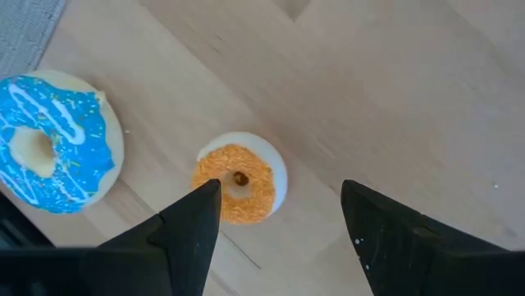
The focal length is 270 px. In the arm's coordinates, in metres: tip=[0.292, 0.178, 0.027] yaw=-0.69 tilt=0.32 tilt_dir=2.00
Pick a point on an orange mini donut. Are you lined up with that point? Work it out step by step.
Orange mini donut: pixel (240, 188)
Where the gripper would land: (302, 165)
Error right in the picture ≈ -0.029 m
Error up in the picture ≈ -0.010 m
Picture right, in the arm's axes = (cos(yaw), sin(yaw)) = (cos(-0.69), sin(-0.69)) = (0.771, -0.637)
Picture up, in the arm's axes = (-sin(yaw), cos(yaw)) = (0.637, 0.771)
Move = error right * picture right + error up * picture up = -0.029 * (0.771, -0.637) + (-0.010) * (0.637, 0.771) = (-0.029, 0.011) m
Goal = tip + move = (0.292, 0.178) + (-0.029, 0.011) = (0.263, 0.189) m
Distance to move = sqrt((-0.029)^2 + 0.011^2) = 0.031 m
Lined up (within 0.02 m)? 0.031 >= 0.02, so no
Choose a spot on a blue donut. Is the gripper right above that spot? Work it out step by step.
Blue donut: pixel (52, 141)
Where the gripper would land: (302, 165)
Error right in the picture ≈ -0.129 m
Error up in the picture ≈ 0.013 m
Picture right, in the arm's axes = (cos(yaw), sin(yaw)) = (cos(-0.69), sin(-0.69)) = (0.771, -0.637)
Picture up, in the arm's axes = (-sin(yaw), cos(yaw)) = (0.637, 0.771)
Move = error right * picture right + error up * picture up = -0.129 * (0.771, -0.637) + 0.013 * (0.637, 0.771) = (-0.091, 0.092) m
Goal = tip + move = (0.292, 0.178) + (-0.091, 0.092) = (0.201, 0.270) m
Distance to move = sqrt((-0.091)^2 + 0.092^2) = 0.129 m
Lined up (within 0.02 m)? 0.129 >= 0.02, so no
